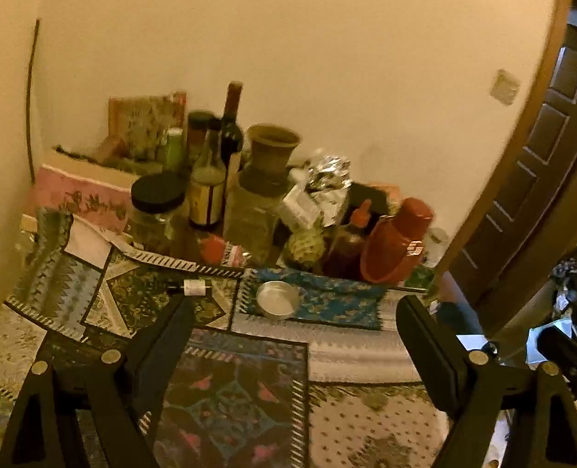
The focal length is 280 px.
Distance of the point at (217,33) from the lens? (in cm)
About 48.1cm from the camera.

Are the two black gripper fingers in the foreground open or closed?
The gripper fingers are open.

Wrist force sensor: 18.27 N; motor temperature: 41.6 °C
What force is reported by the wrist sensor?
The wrist sensor reports a force of 18.27 N.

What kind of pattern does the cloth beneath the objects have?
The cloth has a patchwork pattern of differently coloured and decorated panels.

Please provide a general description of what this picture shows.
The picture shows a cluttered group of bottles, jars and other containers against a plain wall, with a dark panelled door to the right and a black gripper in the foreground.

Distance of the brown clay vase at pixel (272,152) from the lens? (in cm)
It's 39.7cm away.

